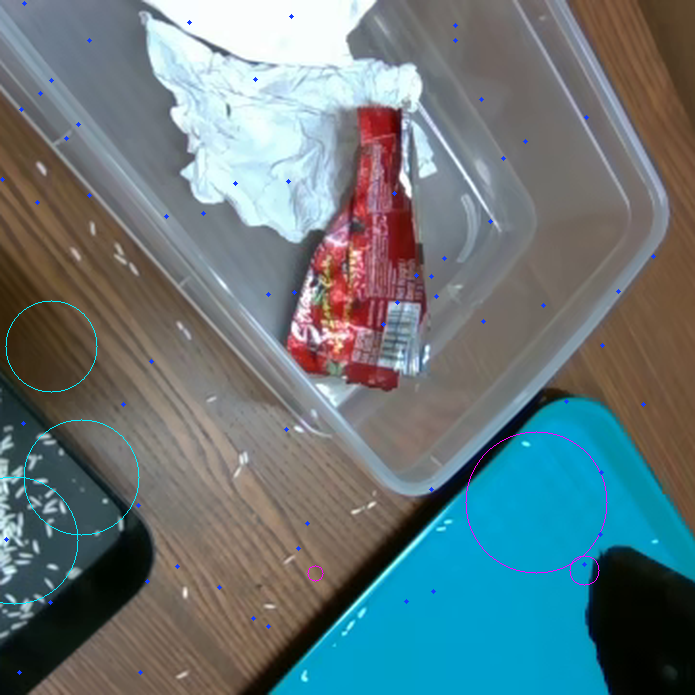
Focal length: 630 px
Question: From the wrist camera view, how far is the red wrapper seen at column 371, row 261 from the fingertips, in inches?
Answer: Around 9.2 in.

